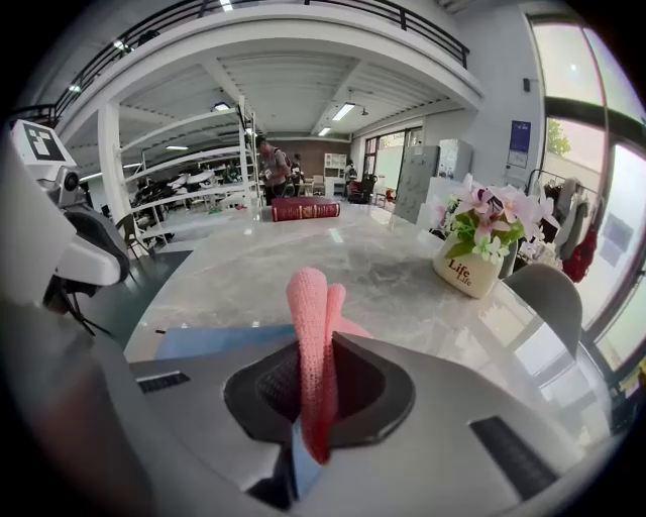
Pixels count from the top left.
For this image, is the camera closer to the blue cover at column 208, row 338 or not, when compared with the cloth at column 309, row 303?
No
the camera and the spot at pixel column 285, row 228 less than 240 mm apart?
No
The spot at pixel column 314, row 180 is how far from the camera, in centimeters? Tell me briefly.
The depth of the spot at pixel column 314, row 180 is 524.8 cm.
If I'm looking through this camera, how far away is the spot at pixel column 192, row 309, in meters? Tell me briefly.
The spot at pixel column 192, row 309 has a depth from the camera of 0.163 m.
